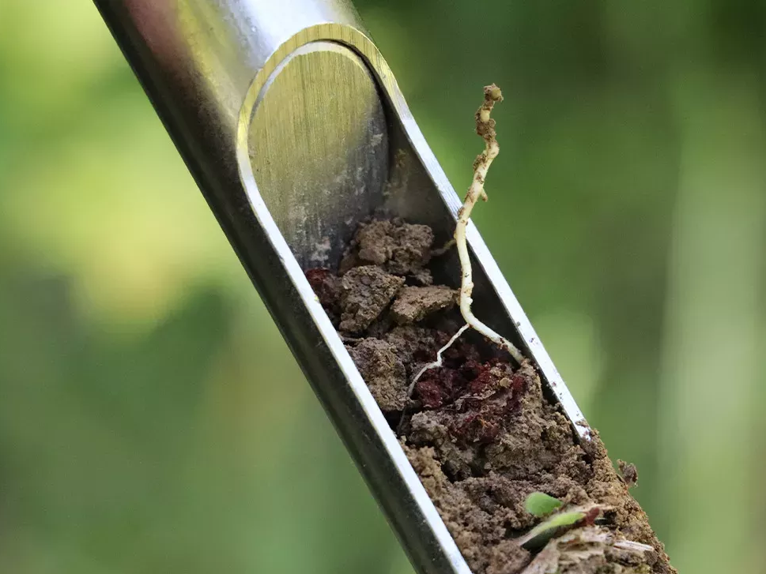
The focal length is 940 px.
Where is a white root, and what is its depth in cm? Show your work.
Location: (460, 237)
Opposite edges: (410, 397), (488, 85)
Apparent size = sqrt((488 - 410)**2 + (397 - 85)**2) = 322 px
True size ~ 3.5 cm
Depth = focal length * true size / apparent size = 940 * 3.5 / 322 = 10.2 cm
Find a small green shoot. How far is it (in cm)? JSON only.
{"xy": [552, 529], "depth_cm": 9.2}
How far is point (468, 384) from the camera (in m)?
0.100
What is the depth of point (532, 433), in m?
0.098
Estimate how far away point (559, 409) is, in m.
0.101
